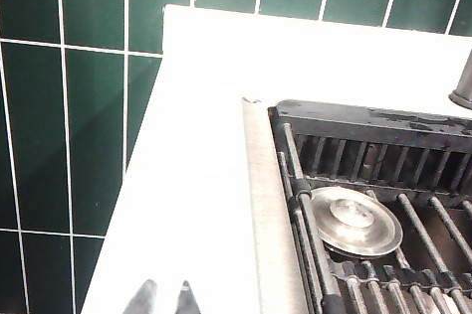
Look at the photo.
The round metal drain cover at (356,221) right of the gripper? (yes/no)
Yes
For this image, determine the depth of the slatted rack at (403,273). (Unit: meters)
0.351 m, roughly.
Relative to my fingertips, how far to the side is the slatted rack at (403,273), in meters?
I'd say 0.155 m to the right.
What's the forward offset of the round metal drain cover at (356,221) from the fingertips along the tool axis, in meters?
Roughly 0.225 m ahead of the tips.
